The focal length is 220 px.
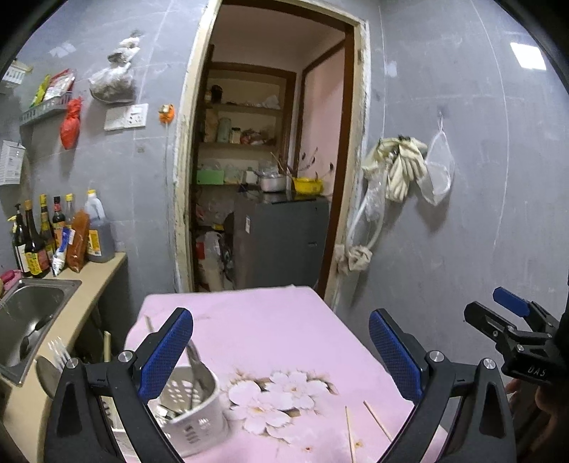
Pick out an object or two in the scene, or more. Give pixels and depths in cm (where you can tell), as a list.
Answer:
- white perforated plastic utensil holder (194,417): 15.2 cm
- pink flower-printed tablecloth (270,342): 41.2 cm
- metal spoon (196,360): 18.6 cm
- steel sink (25,317)

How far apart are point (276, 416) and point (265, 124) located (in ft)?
7.271

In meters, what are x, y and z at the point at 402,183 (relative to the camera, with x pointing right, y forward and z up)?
(0.462, 0.720, 0.243)

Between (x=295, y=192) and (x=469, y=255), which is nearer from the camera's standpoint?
(x=469, y=255)

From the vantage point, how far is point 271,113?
1860 mm

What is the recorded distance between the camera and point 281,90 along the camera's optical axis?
1.769 meters

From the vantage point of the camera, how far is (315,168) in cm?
154.0

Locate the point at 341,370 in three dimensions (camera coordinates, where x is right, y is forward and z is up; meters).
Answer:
(0.113, 0.354, -0.231)

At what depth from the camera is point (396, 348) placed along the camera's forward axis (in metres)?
0.076

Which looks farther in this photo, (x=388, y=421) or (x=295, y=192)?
(x=295, y=192)

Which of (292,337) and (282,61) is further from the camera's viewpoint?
(282,61)

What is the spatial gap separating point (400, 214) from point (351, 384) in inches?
28.14

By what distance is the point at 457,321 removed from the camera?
20.86 inches

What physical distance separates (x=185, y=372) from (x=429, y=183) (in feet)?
2.589

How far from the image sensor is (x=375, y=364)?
366 mm

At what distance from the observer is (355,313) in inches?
43.01

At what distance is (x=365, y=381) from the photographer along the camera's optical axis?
325mm

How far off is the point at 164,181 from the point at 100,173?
27.1 cm
